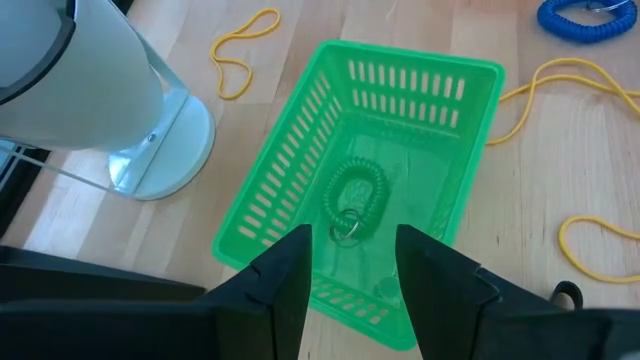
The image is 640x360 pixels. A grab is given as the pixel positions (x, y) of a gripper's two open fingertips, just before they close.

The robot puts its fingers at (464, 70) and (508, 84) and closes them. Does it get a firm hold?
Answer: No

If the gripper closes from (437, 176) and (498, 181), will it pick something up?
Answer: Yes

